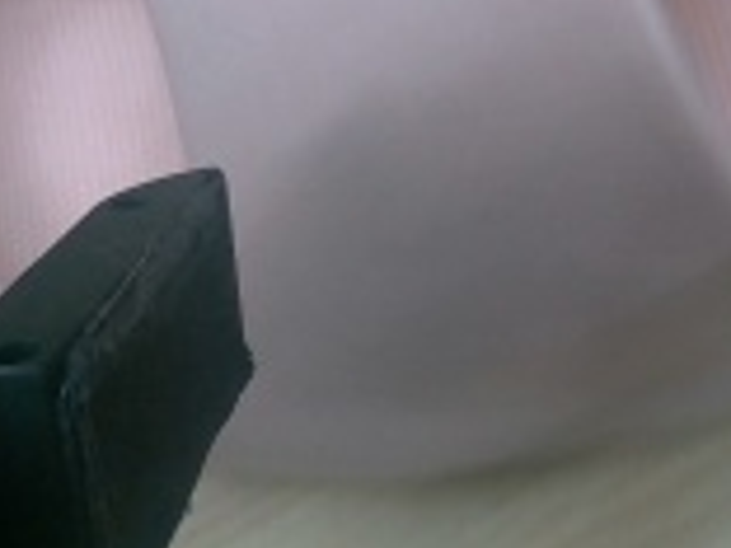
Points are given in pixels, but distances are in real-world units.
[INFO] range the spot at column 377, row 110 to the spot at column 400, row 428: 0.056 m
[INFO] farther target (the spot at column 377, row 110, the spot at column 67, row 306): the spot at column 377, row 110
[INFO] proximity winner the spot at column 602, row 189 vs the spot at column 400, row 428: the spot at column 602, row 189
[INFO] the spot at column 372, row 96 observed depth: 0.155 m
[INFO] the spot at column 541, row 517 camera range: 0.177 m
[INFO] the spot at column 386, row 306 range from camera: 0.165 m
